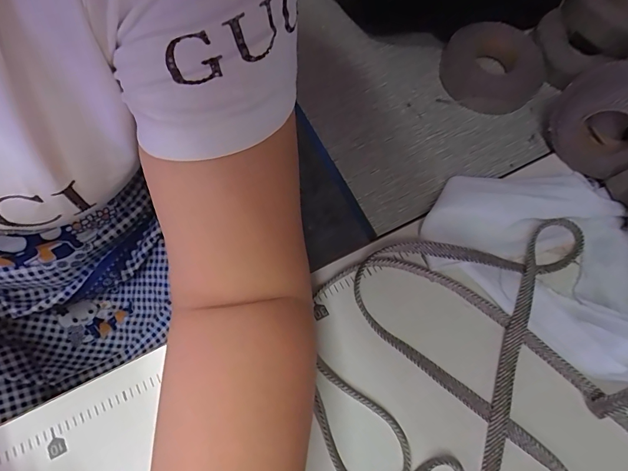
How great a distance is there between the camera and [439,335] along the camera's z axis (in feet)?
0.99

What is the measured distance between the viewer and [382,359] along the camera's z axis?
0.29 metres

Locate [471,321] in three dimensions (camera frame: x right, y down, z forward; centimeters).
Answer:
(12.0, 6.5, 30.6)

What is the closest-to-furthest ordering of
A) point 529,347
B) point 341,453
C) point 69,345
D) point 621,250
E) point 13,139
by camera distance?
point 13,139, point 341,453, point 529,347, point 621,250, point 69,345

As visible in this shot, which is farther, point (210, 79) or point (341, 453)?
point (341, 453)

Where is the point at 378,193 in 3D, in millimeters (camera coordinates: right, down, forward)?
(57, -36, 352)

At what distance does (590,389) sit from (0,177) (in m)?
0.41

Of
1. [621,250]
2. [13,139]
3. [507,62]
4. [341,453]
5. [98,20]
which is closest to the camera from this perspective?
[98,20]

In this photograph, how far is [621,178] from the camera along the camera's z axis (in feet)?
1.08

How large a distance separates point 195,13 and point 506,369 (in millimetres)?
293

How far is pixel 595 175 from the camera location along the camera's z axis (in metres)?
0.35

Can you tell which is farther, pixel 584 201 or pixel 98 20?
pixel 584 201

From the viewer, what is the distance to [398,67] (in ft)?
1.31

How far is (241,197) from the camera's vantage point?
0.21m

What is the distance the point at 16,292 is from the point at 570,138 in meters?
0.55

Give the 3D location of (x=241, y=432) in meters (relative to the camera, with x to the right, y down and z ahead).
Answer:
(-0.033, 0.090, 0.183)

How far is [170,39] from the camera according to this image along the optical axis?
15.8 cm

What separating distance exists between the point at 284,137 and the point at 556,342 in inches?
9.64

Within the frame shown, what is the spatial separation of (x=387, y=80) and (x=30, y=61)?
0.984 feet

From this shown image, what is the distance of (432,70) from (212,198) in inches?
11.82

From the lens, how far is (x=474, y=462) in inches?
10.61

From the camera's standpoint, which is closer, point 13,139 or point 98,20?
point 98,20

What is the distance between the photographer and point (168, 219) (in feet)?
0.74
